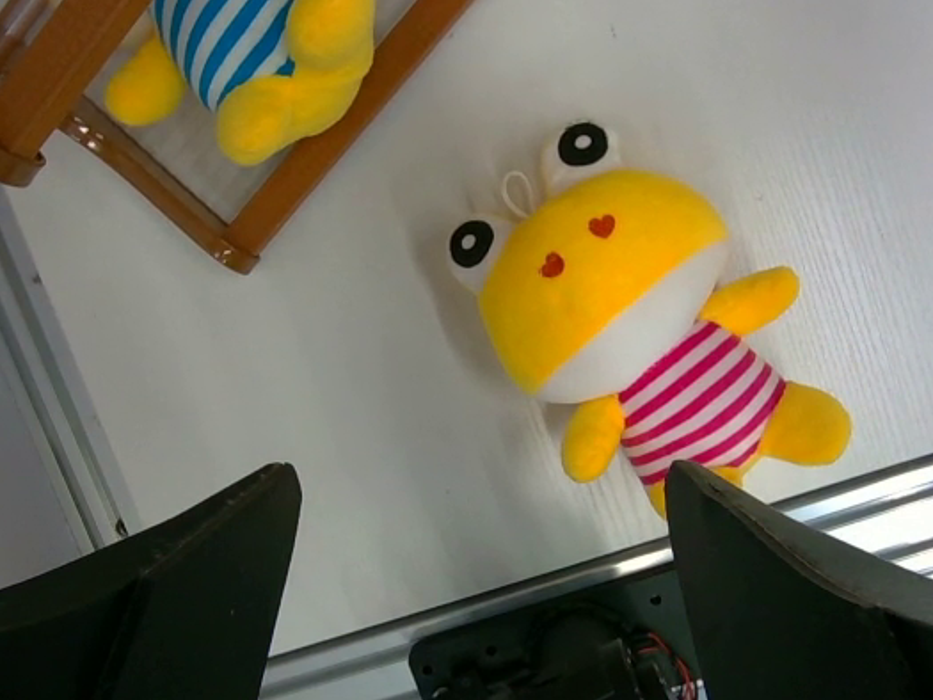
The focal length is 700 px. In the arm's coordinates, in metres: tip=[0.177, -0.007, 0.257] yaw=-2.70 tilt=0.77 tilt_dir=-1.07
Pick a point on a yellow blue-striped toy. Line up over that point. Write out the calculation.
Yellow blue-striped toy: at (244, 27)
Spot straight below the gripper: (510, 382)
Offset right in the image ≈ -0.108 m
Offset up in the image ≈ 0.156 m
Image right, in the arm's axes = (cos(yaw), sin(yaw)) = (cos(-2.70), sin(-2.70)) = (-0.904, -0.427)
Image up, in the arm's axes = (-sin(yaw), cos(yaw)) = (0.427, -0.904)
Move = offset right * image right + offset up * image up = -0.108 * (-0.904, -0.427) + 0.156 * (0.427, -0.904) = (0.164, -0.095) m
Goal = tip + move = (0.177, -0.007) + (0.164, -0.095) = (0.341, -0.102) m
Length of the move = sqrt(0.164^2 + (-0.095)^2) = 0.190 m
Lined up before the move (within 0.02 m)? 0.190 >= 0.02, so no
